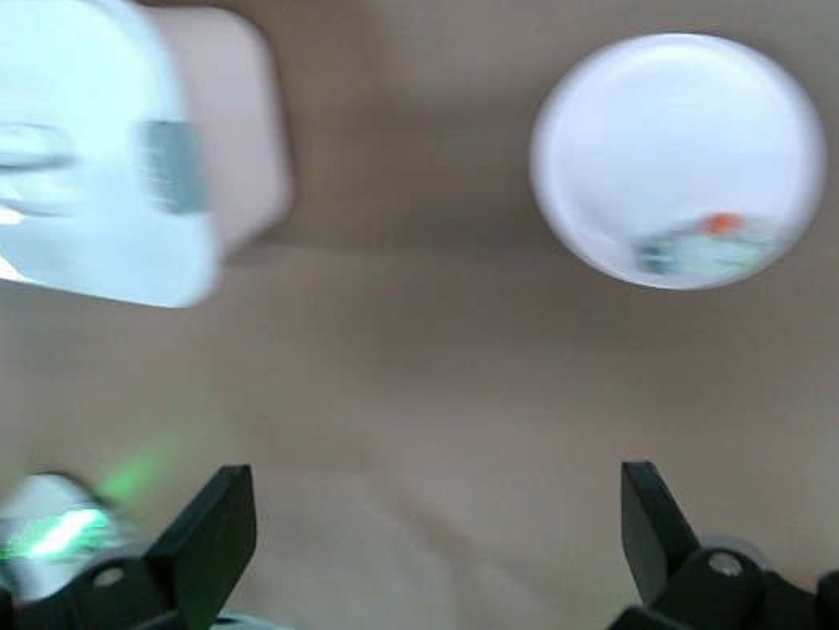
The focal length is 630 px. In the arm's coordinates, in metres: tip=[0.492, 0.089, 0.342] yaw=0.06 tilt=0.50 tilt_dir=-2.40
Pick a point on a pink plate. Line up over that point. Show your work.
Pink plate: at (670, 131)
Where the gripper would land: (640, 151)
Gap right in the picture ≈ 0.019 m
Gap up in the picture ≈ 0.017 m
Picture right, in the arm's axes = (cos(yaw), sin(yaw)) = (cos(0.06), sin(0.06)) = (0.998, 0.060)
Picture up, in the arm's axes = (-sin(yaw), cos(yaw)) = (-0.060, 0.998)
Move = gap right × picture right + gap up × picture up = 0.019 × (0.998, 0.060) + 0.017 × (-0.060, 0.998) = (0.018, 0.018) m
Target = tip + move = (0.492, 0.089) + (0.018, 0.018) = (0.510, 0.107) m
Distance to move = √(0.018² + 0.018²) = 0.025 m
Lined up already (within 0.02 m)? 0.025 ≥ 0.02, so no
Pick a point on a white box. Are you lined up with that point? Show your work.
White box: at (58, 178)
Where the gripper would land: (640, 151)
Gap right in the picture ≈ -0.403 m
Gap up in the picture ≈ -0.018 m
Picture right, in the arm's axes = (cos(yaw), sin(yaw)) = (cos(0.06), sin(0.06)) = (0.998, 0.060)
Picture up, in the arm's axes = (-sin(yaw), cos(yaw)) = (-0.060, 0.998)
Move = gap right × picture right + gap up × picture up = -0.403 × (0.998, 0.060) + (-0.018) × (-0.060, 0.998) = (-0.401, -0.042) m
Target = tip + move = (0.492, 0.089) + (-0.401, -0.042) = (0.091, 0.047) m
Distance to move = √((-0.401)² + (-0.042)²) = 0.403 m
Lined up (within 0.02 m)? 0.403 ≥ 0.02, so no
